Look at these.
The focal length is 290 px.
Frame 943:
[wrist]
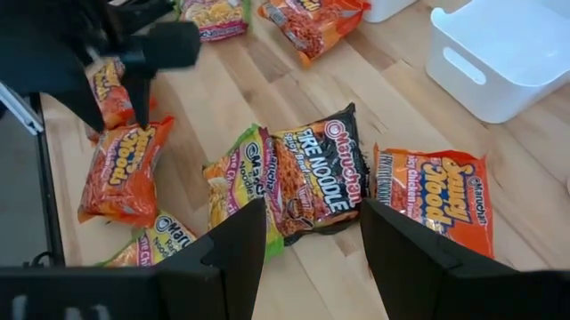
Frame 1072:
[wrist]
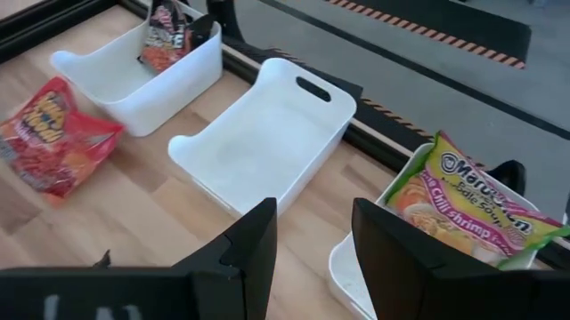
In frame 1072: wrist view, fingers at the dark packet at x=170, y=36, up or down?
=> Up
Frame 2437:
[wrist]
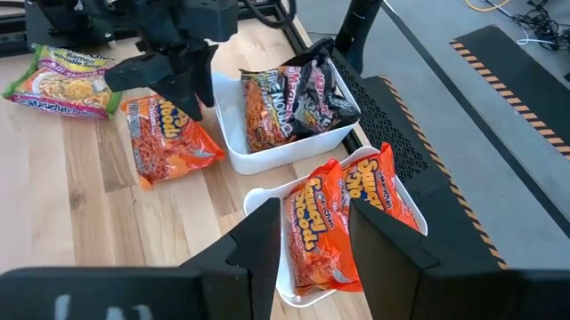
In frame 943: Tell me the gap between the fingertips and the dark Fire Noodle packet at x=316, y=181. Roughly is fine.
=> 20 centimetres
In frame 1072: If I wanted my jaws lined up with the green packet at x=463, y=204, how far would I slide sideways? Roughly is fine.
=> Right: 16 centimetres
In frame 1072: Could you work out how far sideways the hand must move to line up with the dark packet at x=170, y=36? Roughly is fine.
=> Left: 18 centimetres
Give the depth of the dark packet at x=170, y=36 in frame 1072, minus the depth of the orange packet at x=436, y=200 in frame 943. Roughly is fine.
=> 13 centimetres
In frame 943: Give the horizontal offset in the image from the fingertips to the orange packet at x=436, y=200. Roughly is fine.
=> Right: 13 centimetres
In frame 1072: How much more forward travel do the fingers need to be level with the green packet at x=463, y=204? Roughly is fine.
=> 16 centimetres
